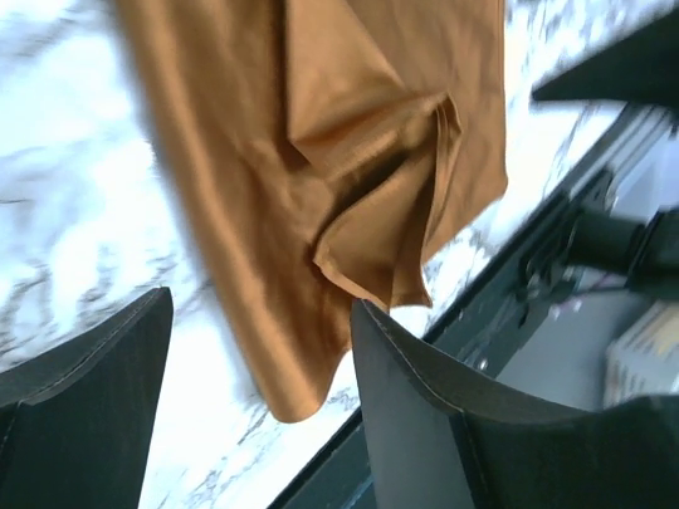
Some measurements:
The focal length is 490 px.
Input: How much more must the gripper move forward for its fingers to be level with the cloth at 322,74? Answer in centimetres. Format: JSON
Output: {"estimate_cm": 14.6}
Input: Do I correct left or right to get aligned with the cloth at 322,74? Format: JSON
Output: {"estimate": "right"}
